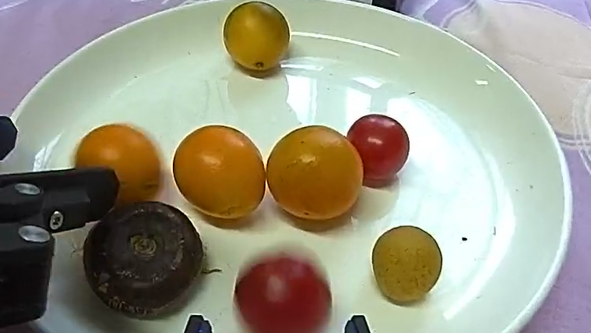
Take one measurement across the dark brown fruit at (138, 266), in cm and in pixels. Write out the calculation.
Actual size ≈ 4.2 cm
Opposite edges: (116, 311), (169, 205)
Apparent size = √((169 − 116)² + (311 − 205)²) = 119 px
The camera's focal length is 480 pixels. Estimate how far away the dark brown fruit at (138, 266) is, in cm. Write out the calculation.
Depth = focal length × actual size ÷ apparent size = 480 × 4.2 ÷ 119 = 16.9 cm
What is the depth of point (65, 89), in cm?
23.1
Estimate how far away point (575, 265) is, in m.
0.184
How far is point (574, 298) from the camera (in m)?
0.174
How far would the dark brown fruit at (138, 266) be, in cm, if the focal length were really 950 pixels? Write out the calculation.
Depth = focal length × actual size ÷ apparent size = 950 × 4.2 ÷ 119 = 33.5 cm
